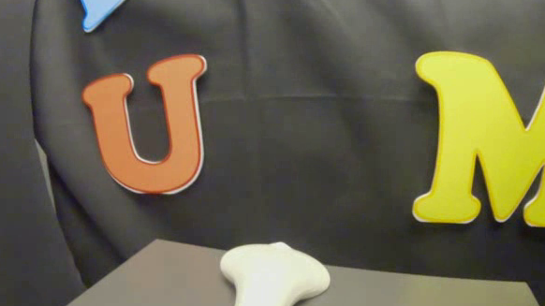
In this picture, how far from the camera is the surface at (228, 40)? Answer: 479 millimeters
What's the as-the-crow-flies distance from the surface at (315, 225) to the surface at (245, 102)? Answer: 263 millimeters
I'd like to know the distance between the surface at (292, 45) and the surface at (316, 212). Answer: 321 millimeters
Does the gap between the lens and the surface at (316, 212) exceed 620 millimeters? Answer yes or no. Answer: no
Given the surface at (169, 147) and the surface at (316, 47), return the one closer to the camera. Answer: the surface at (316, 47)
Calculate the distance from the surface at (228, 40) to the surface at (169, 147). Answer: 248 millimeters
